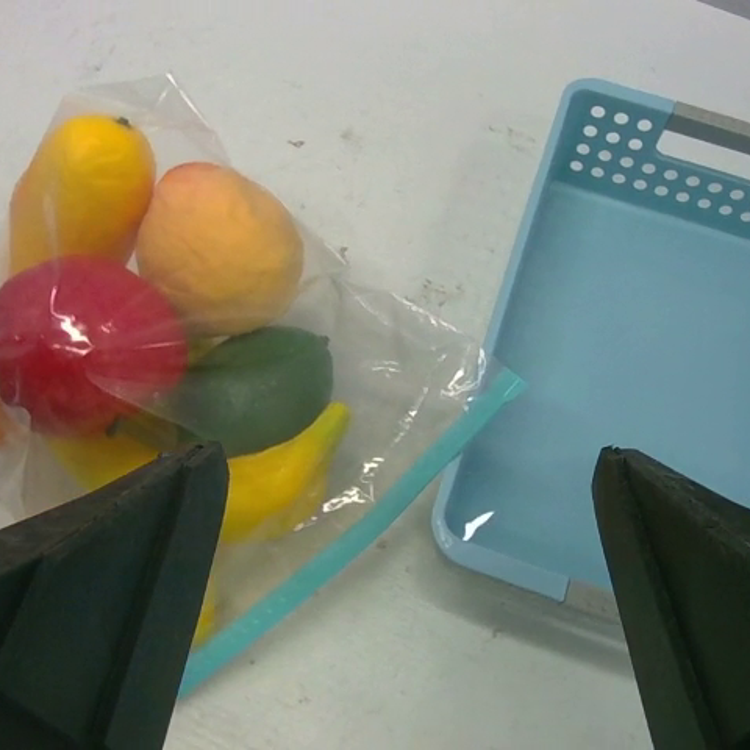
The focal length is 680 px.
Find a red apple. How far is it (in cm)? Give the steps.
Location: (78, 332)
Opposite edges: (36, 266), (123, 414)
Apparent size = √((123 − 36)² + (414 − 266)²) = 172 px
Actual size ≈ 6.9 cm
Distance = focal length × actual size / apparent size = 680 × 6.9 / 172 = 27.3 cm
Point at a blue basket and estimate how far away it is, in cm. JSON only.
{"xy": [700, 319], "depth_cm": 43.9}
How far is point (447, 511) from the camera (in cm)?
30.6
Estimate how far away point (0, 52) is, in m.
0.491
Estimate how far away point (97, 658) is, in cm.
9.1
